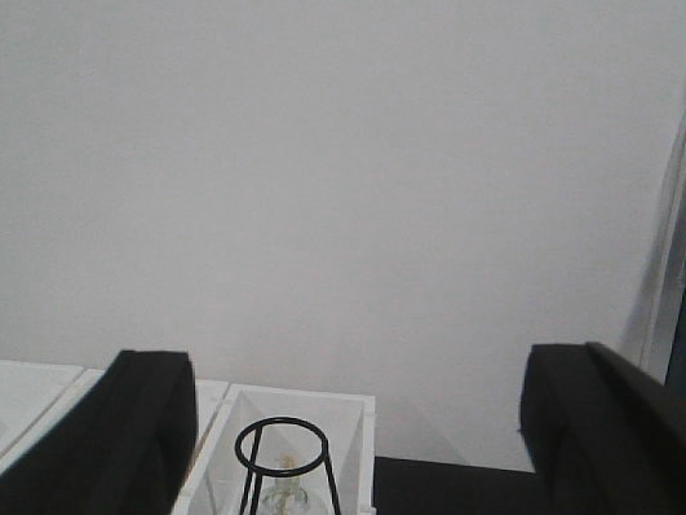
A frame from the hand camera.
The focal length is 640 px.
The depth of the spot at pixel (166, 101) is 66.9 centimeters.
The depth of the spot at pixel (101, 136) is 68.6 centimeters.
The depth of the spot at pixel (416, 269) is 70.0 centimeters.
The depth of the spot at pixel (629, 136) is 63.8 centimeters.
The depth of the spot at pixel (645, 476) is 8.1 centimeters.
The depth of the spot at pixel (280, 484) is 58.5 centimeters.
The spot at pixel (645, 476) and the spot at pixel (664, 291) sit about 66.2 centimeters from each other.
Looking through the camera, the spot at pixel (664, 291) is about 67.0 centimeters away.
